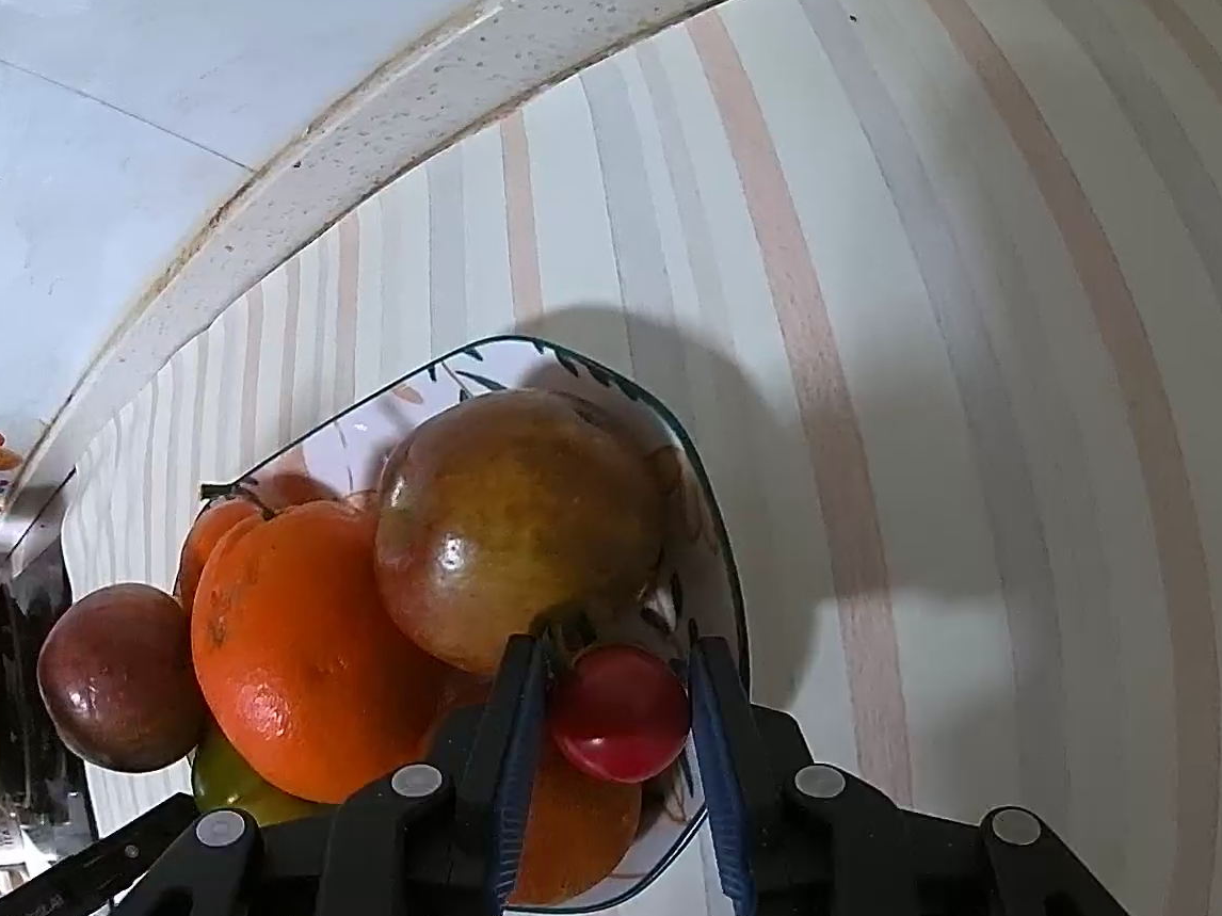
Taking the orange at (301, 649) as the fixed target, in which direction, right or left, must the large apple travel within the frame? Left
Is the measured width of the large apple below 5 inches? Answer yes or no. Yes
